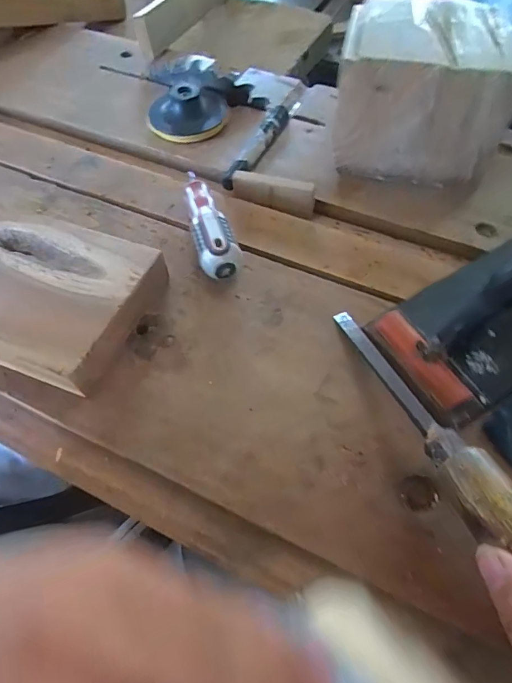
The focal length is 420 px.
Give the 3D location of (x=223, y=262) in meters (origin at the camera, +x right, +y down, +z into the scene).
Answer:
(-0.026, -0.062, 0.333)

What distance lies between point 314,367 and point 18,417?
228 millimetres

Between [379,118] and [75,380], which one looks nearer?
[75,380]

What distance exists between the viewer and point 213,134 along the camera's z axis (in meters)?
0.46

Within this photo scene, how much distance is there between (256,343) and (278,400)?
0.171 ft

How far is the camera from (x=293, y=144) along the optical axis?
0.46m

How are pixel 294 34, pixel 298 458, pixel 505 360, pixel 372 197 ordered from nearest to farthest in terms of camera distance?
pixel 298 458
pixel 505 360
pixel 372 197
pixel 294 34

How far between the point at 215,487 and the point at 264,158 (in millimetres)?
340

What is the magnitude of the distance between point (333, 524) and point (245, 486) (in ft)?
0.20

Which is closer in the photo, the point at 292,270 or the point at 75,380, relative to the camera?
the point at 75,380

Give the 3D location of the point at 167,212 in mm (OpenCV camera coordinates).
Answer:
(-86, -125, 412)

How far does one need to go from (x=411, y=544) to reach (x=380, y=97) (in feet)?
1.16

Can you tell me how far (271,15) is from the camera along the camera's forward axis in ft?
2.24

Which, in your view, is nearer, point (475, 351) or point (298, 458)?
point (298, 458)

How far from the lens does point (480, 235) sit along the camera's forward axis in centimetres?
38.7

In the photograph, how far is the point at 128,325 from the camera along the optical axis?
327 mm

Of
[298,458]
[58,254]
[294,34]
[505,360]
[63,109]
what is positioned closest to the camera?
[298,458]

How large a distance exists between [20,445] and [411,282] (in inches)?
13.28

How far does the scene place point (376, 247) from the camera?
38.0cm

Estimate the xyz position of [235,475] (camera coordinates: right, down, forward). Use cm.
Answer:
(-1.4, 8.9, 27.2)

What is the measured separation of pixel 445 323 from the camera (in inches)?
11.69

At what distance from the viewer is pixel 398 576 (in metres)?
0.24

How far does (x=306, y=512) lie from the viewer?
261 millimetres
